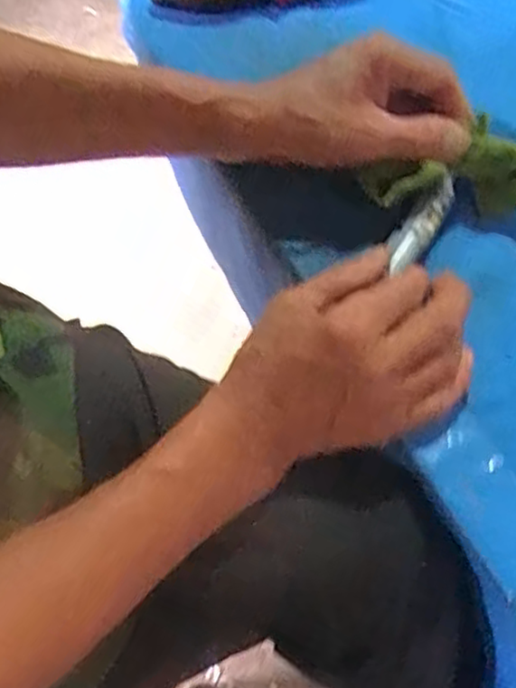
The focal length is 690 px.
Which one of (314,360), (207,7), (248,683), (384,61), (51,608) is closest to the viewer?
(51,608)

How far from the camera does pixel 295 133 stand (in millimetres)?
411

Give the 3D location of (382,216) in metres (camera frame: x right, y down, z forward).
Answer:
(0.076, -0.077, 0.424)

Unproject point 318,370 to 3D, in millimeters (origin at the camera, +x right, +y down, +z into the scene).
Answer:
(31, 14, 358)

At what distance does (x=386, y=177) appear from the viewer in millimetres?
417

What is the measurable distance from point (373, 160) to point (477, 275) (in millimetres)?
94

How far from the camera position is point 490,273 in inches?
16.80

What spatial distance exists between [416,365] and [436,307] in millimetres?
37

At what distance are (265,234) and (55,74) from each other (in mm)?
157

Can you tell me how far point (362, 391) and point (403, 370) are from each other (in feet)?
0.08

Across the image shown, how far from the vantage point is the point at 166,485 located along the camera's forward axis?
358 mm

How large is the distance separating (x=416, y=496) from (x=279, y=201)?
197 mm

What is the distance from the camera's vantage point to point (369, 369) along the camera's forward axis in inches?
14.03

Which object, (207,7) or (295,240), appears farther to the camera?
(207,7)

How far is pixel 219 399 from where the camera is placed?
0.38m

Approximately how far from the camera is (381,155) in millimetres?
414

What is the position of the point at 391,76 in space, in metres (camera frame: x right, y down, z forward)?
(0.078, -0.155, 0.406)

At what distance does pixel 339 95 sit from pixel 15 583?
1.029 ft

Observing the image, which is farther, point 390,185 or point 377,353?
point 390,185

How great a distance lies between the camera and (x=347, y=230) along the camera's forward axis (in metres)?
0.43

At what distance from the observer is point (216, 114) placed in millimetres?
415

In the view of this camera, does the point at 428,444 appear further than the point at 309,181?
No

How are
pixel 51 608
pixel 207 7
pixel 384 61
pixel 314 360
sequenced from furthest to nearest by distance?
pixel 207 7 > pixel 384 61 > pixel 314 360 > pixel 51 608
